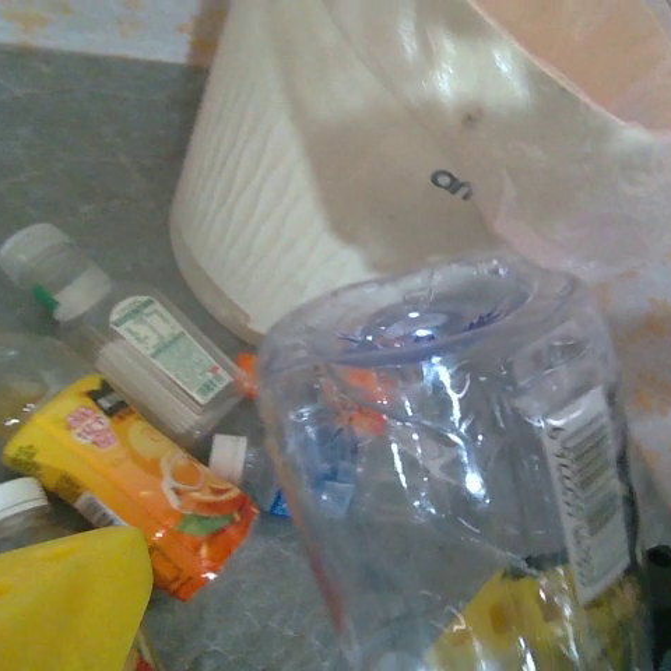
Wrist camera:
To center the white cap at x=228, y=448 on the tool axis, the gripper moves 118 mm left and 141 mm down.
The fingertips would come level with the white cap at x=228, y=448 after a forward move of 209 mm.
